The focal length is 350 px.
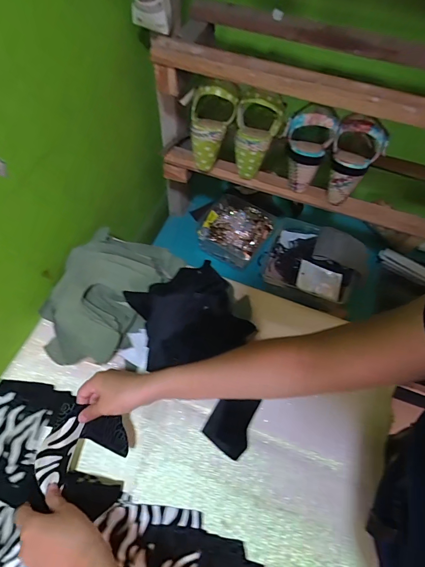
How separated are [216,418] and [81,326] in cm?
26.2

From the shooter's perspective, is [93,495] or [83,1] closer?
[93,495]

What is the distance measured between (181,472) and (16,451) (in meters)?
0.239

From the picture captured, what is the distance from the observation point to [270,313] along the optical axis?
2.038 feet

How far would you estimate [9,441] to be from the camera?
50.8 cm

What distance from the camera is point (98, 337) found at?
0.551 m

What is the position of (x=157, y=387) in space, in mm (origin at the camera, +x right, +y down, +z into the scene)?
(-69, 130, 435)

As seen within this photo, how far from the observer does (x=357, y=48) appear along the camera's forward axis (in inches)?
22.56

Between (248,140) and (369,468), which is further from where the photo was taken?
(248,140)

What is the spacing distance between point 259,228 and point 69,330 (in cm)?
48.6

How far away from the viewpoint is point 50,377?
22.28 inches

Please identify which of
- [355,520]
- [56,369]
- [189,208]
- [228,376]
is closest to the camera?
[228,376]

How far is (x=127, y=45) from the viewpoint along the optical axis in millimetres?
604

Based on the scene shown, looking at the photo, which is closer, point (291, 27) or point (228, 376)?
point (228, 376)

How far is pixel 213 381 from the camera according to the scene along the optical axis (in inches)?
16.71

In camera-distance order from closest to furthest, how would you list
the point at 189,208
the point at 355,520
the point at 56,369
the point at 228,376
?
the point at 228,376, the point at 355,520, the point at 56,369, the point at 189,208

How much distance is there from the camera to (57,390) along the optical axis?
0.558 m

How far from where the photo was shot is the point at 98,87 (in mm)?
628

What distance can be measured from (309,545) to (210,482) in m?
0.154

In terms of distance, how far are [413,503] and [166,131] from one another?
28.90 inches

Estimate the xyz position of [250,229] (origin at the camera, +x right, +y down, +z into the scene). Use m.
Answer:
(0.090, -0.129, 0.832)

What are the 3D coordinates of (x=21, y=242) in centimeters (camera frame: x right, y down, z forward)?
(-27.8, -5.9, 50.5)

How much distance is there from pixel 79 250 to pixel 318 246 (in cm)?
55.2
